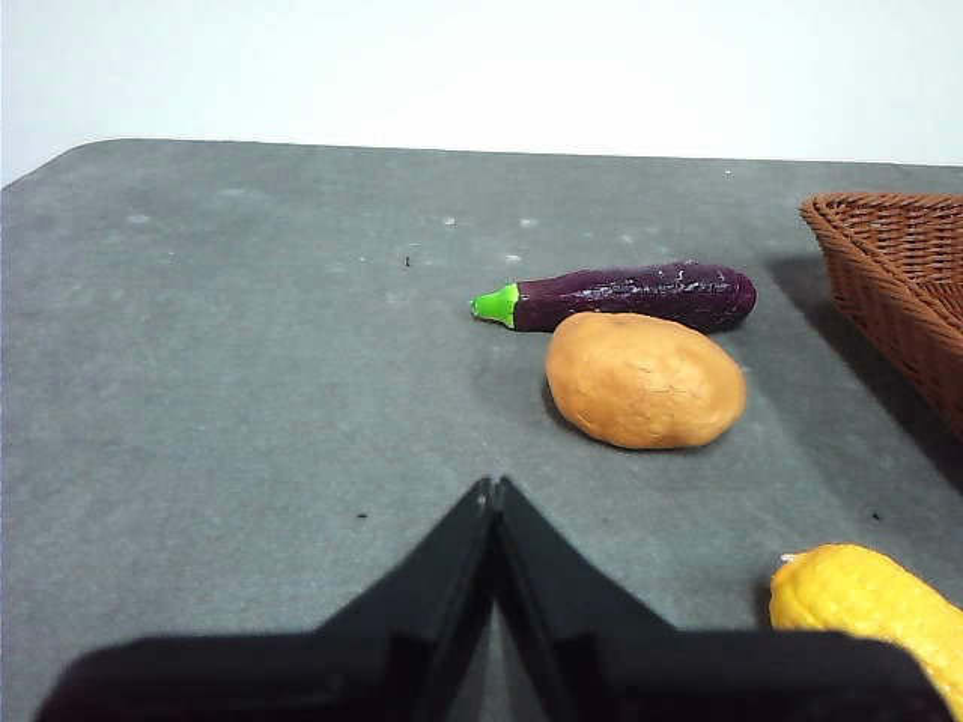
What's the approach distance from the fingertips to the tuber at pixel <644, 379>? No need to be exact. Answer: It's 161 millimeters.
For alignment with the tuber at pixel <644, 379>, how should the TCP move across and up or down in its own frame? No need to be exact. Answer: Shift 66 millimeters to the right and 40 millimeters down.
